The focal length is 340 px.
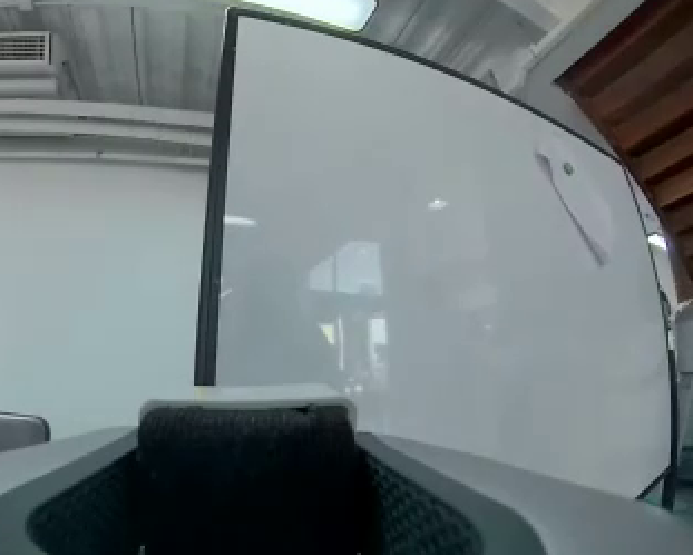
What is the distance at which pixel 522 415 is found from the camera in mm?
469

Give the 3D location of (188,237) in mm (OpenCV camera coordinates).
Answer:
(-1082, -283, 2140)

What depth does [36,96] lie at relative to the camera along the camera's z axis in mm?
1310

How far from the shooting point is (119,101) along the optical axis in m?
1.866

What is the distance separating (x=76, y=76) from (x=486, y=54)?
8.774 feet

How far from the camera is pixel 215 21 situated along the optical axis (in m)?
1.493

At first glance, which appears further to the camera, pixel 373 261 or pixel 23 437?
pixel 373 261

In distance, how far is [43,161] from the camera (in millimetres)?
1693

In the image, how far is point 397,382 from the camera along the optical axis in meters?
0.385

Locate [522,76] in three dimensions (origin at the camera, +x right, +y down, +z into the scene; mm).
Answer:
(1072, -1124, 1782)

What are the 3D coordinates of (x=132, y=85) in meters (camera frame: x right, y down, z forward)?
(-1.380, -1.336, 1.779)

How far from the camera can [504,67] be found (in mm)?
1961

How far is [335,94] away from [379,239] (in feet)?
0.760

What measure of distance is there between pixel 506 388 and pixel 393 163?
35.0 cm

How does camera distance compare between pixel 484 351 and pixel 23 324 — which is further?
pixel 23 324

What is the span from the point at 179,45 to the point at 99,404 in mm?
2233

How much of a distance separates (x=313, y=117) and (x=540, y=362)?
494 millimetres

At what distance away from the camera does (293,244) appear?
1.209 feet

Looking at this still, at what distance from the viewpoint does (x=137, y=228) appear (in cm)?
195.9

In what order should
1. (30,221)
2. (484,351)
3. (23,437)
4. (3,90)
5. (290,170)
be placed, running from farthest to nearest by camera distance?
1. (30,221)
2. (3,90)
3. (484,351)
4. (290,170)
5. (23,437)

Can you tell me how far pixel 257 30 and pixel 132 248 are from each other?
1952mm

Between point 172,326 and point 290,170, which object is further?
point 172,326

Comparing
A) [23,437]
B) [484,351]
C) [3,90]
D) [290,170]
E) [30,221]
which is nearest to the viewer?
[23,437]
